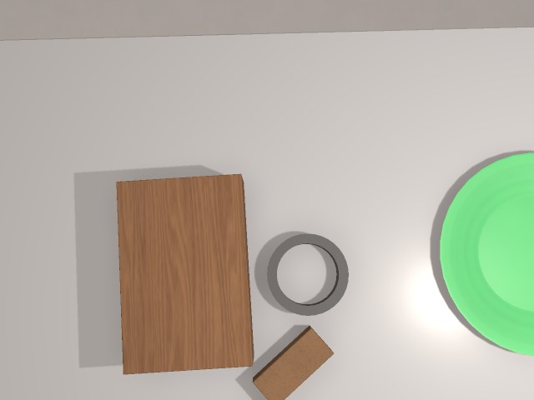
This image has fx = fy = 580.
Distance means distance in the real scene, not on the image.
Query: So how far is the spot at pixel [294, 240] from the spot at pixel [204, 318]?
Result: 5.8 inches.
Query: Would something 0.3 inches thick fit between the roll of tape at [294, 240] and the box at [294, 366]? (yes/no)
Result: Yes.
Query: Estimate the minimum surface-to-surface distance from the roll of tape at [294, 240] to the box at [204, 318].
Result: 0.9 inches.
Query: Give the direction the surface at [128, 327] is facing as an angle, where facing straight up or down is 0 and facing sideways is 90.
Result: 0°.
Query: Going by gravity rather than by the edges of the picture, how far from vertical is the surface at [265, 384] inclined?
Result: 90°.
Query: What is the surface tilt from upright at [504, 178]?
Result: 72°.
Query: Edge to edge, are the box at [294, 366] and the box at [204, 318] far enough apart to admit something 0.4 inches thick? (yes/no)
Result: Yes.
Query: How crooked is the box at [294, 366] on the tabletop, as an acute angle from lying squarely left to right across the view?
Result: 42°.
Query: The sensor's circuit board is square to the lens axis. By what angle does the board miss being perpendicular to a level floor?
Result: 84°.
